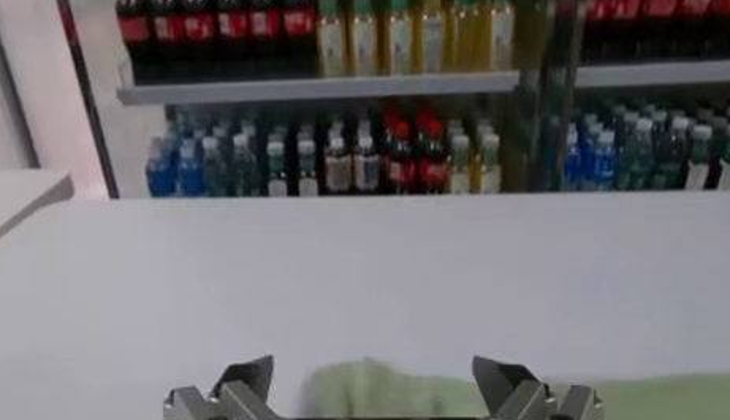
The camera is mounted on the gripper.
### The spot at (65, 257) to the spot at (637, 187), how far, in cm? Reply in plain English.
The spot at (65, 257) and the spot at (637, 187) are 127.7 cm apart.

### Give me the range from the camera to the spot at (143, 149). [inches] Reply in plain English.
Seen from the camera, the spot at (143, 149) lies at a depth of 55.3 in.

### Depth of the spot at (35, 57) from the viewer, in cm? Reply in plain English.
The spot at (35, 57) lies at roughly 187.9 cm from the camera.

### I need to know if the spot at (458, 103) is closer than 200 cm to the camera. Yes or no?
Yes

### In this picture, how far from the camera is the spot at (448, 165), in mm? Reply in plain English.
The z-distance from the camera to the spot at (448, 165) is 1276 mm.

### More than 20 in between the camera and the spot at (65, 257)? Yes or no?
No

